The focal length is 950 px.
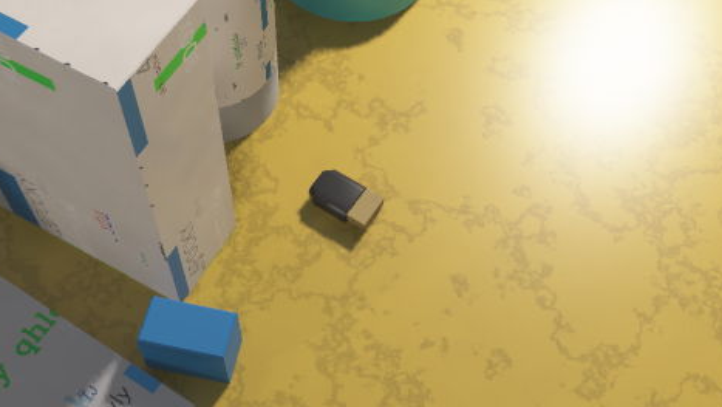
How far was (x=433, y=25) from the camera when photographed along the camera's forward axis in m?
0.689

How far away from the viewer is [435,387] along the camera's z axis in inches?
21.83

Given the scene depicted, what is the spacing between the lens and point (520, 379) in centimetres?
55.8

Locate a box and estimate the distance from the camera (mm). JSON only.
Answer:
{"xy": [47, 73], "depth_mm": 406}

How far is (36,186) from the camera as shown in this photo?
1.754 ft

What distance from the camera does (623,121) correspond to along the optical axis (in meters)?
0.652

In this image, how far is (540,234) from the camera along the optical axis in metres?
0.606

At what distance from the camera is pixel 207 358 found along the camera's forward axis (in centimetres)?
51.9

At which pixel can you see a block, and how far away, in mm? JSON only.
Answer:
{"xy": [190, 339], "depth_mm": 519}
